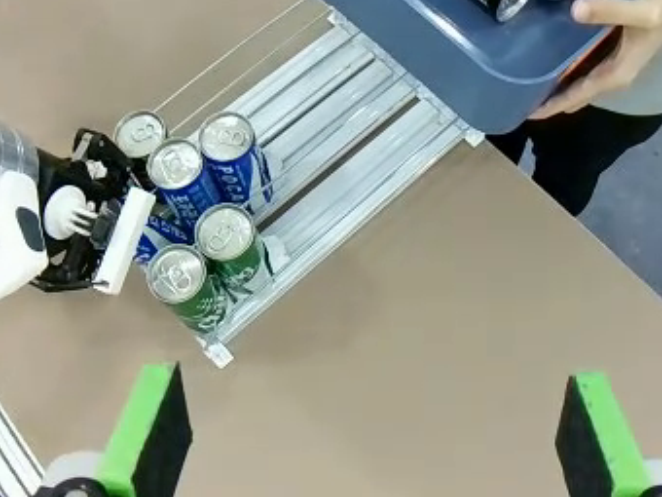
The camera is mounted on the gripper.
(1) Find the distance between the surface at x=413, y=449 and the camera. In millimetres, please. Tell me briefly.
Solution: Around 657 mm.
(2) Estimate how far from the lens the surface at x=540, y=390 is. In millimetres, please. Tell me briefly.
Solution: It's roughly 665 mm from the lens.
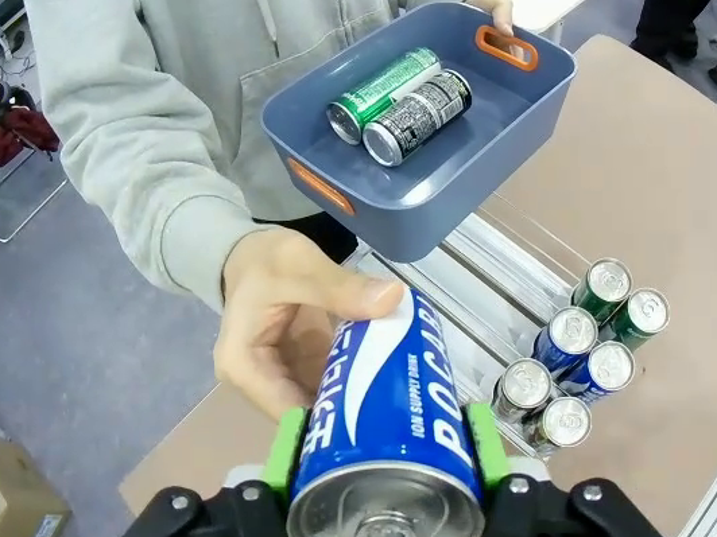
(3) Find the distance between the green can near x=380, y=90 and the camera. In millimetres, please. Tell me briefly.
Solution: Around 463 mm.
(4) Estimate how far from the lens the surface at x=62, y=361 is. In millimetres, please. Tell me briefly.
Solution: It's roughly 1671 mm from the lens.
